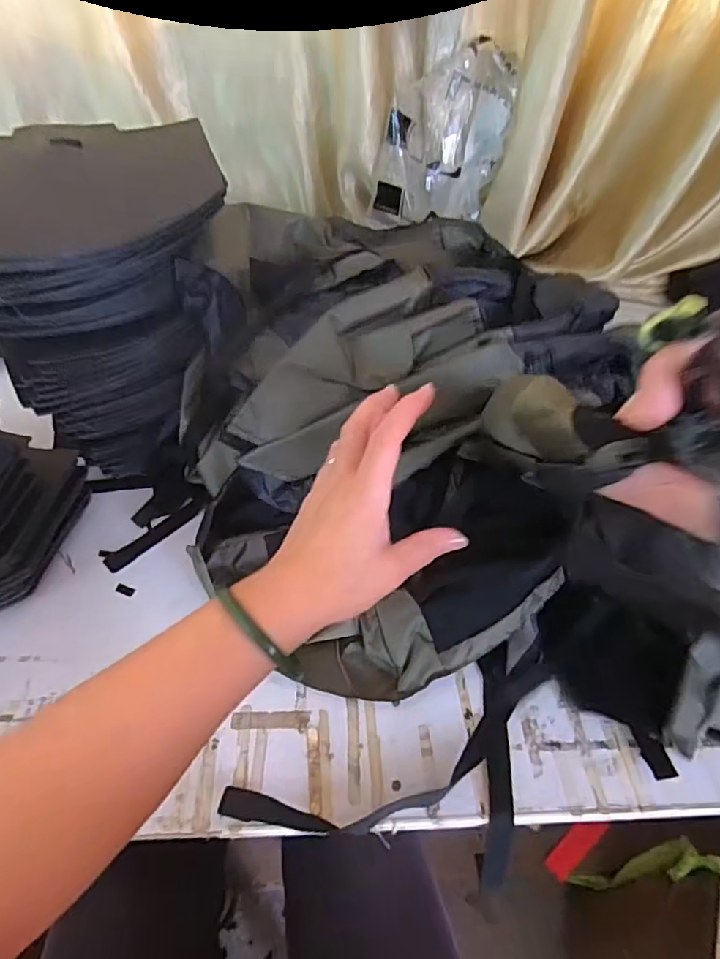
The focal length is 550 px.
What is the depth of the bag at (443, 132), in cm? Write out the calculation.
Edge pixels: (469, 41), (423, 221)
Actual size ≈ 27.7 cm
Size in pixels = √((469 - 423)² + (221 - 41)²) = 186 px
Distance = focal length × actual size / size in pixels = 550 × 27.7 / 186 = 81.9 cm
